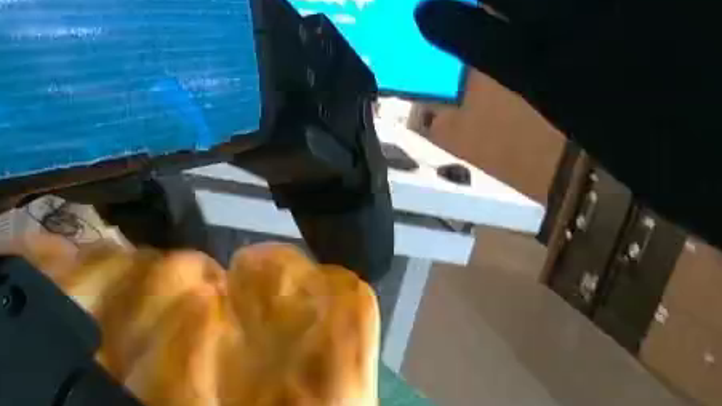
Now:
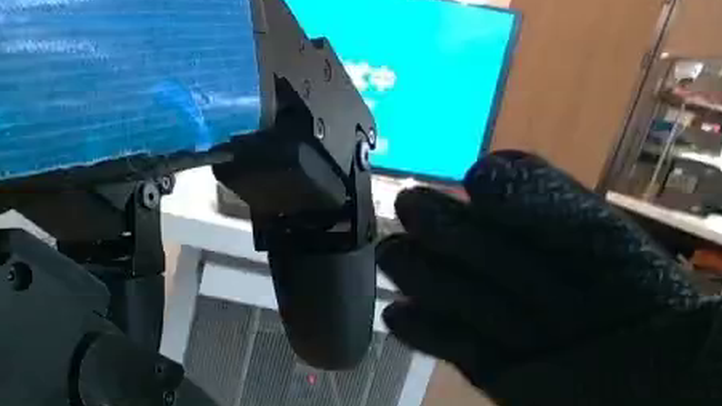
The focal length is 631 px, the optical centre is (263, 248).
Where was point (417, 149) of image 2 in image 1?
[399, 66]
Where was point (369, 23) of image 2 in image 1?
out of view
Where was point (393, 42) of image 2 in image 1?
out of view
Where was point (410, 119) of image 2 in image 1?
[391, 34]
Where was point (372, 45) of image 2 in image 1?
out of view
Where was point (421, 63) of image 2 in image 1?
out of view
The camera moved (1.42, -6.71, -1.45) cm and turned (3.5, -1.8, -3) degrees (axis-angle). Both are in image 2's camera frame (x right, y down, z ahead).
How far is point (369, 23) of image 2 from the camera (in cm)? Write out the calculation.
In image 1: out of view, so can't triangulate
Estimated depth: about 114.8 cm
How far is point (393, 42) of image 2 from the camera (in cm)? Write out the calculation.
In image 1: out of view, so can't triangulate
Estimated depth: about 116.0 cm
